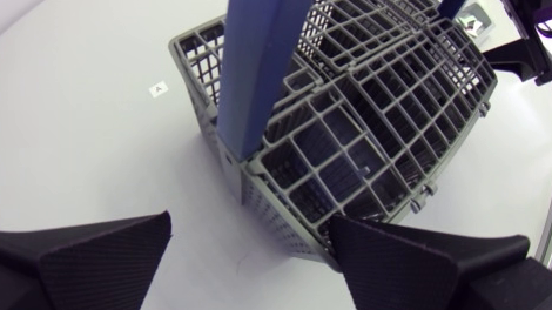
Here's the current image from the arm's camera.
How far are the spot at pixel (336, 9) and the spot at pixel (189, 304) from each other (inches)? roughly 10.0 inches
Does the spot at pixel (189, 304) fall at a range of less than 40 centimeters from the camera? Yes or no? yes
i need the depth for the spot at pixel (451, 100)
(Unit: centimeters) roughly 14.3 centimeters
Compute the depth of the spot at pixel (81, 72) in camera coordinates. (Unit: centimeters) roughly 24.9 centimeters
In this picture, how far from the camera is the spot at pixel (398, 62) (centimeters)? roughly 15.0 centimeters
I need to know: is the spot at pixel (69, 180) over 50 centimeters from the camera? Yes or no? no
